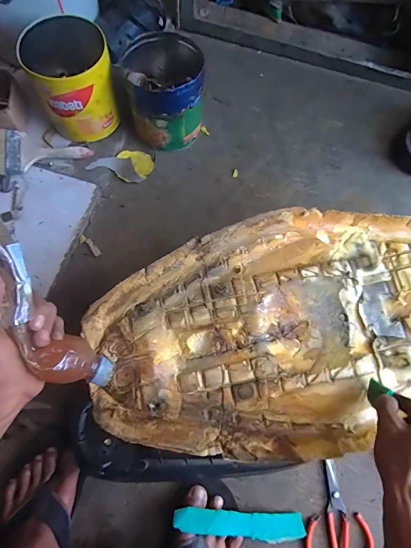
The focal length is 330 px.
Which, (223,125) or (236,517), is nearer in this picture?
(236,517)

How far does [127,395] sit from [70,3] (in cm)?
76.6

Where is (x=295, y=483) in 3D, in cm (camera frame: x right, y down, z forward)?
(14.6, 33.9, 53.6)

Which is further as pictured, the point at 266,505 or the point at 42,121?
the point at 42,121

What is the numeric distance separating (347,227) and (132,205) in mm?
409

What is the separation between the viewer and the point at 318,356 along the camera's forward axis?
47.2cm

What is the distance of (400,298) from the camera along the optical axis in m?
0.522

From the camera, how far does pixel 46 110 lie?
0.662m

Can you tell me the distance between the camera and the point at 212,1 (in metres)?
0.833

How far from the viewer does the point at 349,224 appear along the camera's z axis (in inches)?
21.25

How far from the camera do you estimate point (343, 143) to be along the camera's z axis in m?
0.740

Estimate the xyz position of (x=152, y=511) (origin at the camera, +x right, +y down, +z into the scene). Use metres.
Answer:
(-0.081, 0.363, 0.506)

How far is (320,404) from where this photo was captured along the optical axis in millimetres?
452

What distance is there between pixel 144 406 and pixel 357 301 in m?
0.345

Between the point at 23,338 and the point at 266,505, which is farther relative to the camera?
the point at 266,505

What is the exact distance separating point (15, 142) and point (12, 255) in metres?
0.450

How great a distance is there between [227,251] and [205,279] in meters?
0.054

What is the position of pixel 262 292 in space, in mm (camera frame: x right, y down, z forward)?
(84, 27, 488)

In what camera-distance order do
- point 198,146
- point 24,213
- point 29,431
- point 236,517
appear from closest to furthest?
1. point 236,517
2. point 29,431
3. point 24,213
4. point 198,146

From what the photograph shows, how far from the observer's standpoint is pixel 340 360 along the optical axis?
47.0 cm

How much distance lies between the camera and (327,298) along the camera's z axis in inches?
19.66

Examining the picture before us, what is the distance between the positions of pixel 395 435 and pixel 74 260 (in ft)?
1.859

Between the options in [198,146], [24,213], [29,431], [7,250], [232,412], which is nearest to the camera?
[7,250]
